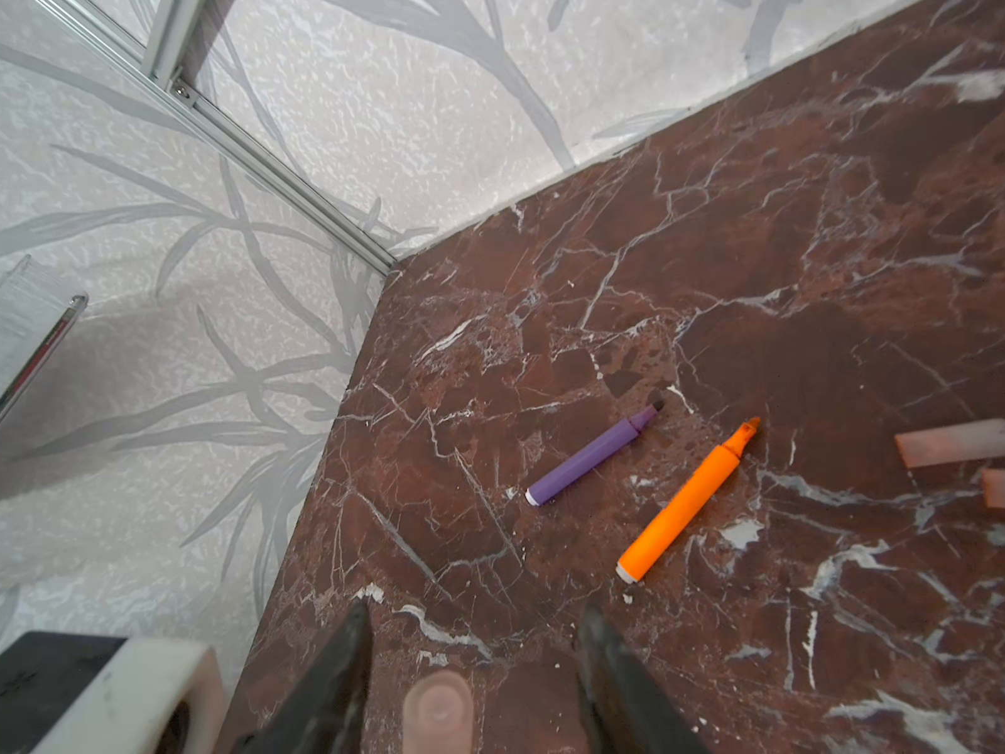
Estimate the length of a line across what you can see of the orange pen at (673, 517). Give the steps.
True size ≈ 12.4 cm
Edges: (622, 578), (758, 418)
Size in the image = √((758 − 622)² + (578 − 418)²) = 210 px
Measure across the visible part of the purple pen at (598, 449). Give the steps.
True size ≈ 12.2 cm
Edges: (528, 501), (663, 403)
Size in the image = √((663 − 528)² + (501 − 403)²) = 167 px
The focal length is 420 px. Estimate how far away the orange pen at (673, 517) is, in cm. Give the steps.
Distance = focal length × true size / size in the image = 420 × 12.4 / 210 = 24.8 cm
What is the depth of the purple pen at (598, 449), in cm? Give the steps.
Distance = focal length × true size / size in the image = 420 × 12.2 / 167 = 30.7 cm
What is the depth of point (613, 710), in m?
0.069
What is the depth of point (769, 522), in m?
0.238
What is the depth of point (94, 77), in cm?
53.6
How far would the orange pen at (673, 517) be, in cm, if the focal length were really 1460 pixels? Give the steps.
Distance = focal length × true size / size in the image = 1460 × 12.4 / 210 = 86.2 cm
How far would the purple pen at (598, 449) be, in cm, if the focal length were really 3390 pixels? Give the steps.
Distance = focal length × true size / size in the image = 3390 × 12.2 / 167 = 247.7 cm
